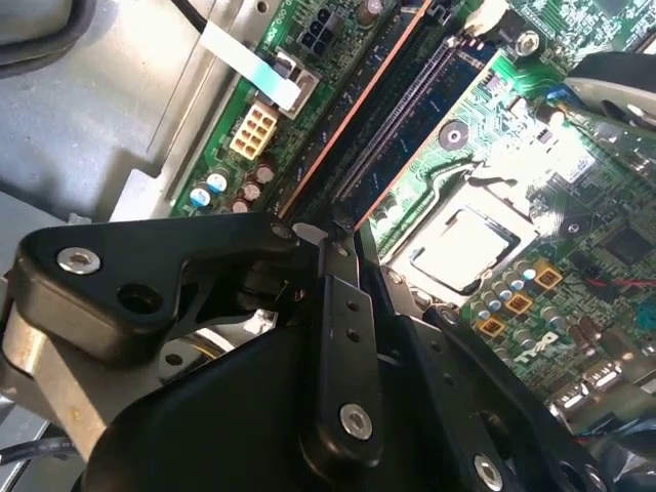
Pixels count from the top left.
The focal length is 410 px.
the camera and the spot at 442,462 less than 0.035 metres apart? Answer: no
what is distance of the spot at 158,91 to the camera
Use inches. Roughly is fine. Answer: 7 inches or so.
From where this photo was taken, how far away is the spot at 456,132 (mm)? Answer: About 160 millimetres from the camera.
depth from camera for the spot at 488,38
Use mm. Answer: It's 129 millimetres away.
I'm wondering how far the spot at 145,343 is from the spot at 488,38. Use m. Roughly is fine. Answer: Best guess: 0.13 metres.
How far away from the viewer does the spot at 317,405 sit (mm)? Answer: 63 millimetres, roughly.
